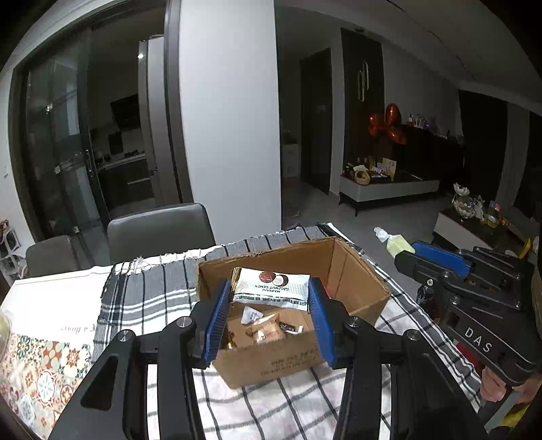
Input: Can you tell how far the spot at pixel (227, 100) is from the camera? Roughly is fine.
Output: That's 1.04 meters.
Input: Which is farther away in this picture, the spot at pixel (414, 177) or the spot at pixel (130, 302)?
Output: I'd go with the spot at pixel (414, 177).
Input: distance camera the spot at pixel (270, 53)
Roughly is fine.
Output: I'd say 0.94 meters.
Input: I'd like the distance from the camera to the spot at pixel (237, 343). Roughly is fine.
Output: 0.32 meters from the camera.
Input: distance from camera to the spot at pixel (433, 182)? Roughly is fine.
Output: I'd estimate 2.48 meters.
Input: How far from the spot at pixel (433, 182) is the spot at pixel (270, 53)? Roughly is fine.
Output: It comes to 3.04 meters.
